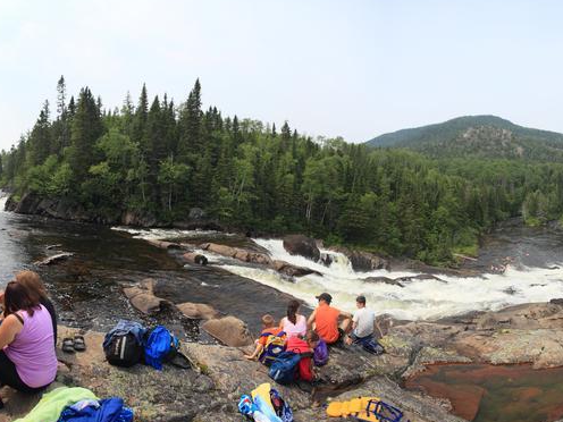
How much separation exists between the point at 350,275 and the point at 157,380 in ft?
111

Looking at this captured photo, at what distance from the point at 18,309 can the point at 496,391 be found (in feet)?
35.5

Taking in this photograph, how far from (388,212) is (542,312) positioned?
3912 cm

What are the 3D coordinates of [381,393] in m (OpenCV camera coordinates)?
(2.10, 3.87, 10.25)

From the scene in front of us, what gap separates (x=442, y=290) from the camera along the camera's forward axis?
31.3 meters

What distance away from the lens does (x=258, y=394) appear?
8.00 metres

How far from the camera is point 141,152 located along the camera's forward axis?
62.1m

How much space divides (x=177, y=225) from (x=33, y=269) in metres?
33.1

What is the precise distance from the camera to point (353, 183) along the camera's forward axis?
229ft

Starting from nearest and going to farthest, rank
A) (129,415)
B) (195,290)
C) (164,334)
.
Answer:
1. (129,415)
2. (164,334)
3. (195,290)

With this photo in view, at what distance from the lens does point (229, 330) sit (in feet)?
55.4

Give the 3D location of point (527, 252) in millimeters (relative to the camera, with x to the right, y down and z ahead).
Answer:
(35818, 6051, 71868)

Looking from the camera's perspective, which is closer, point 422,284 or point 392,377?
point 392,377

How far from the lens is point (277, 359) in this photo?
996 centimetres

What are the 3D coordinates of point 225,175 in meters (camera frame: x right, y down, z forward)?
(-7.52, -4.70, 61.91)

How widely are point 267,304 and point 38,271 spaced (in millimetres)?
12287

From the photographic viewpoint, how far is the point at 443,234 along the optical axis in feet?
235

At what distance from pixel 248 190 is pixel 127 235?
20075 mm

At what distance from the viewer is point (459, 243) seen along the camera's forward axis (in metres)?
78.0

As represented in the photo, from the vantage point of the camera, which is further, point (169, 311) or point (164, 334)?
point (169, 311)

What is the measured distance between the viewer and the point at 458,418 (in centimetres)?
1018

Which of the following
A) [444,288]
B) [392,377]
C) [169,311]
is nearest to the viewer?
[392,377]

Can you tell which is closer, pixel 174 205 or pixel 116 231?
pixel 116 231
